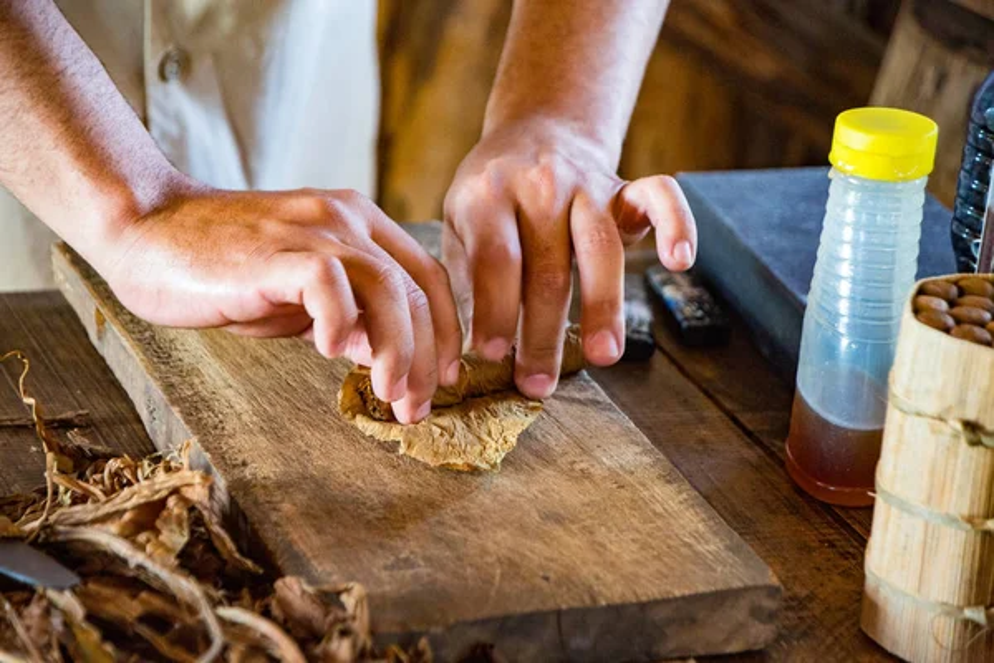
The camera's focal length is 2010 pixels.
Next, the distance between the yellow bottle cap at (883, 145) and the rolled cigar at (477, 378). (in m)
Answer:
0.235 m
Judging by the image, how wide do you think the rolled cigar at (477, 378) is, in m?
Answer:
0.021 m
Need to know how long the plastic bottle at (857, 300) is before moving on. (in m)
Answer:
0.186 m
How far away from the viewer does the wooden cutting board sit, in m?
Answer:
0.900 m
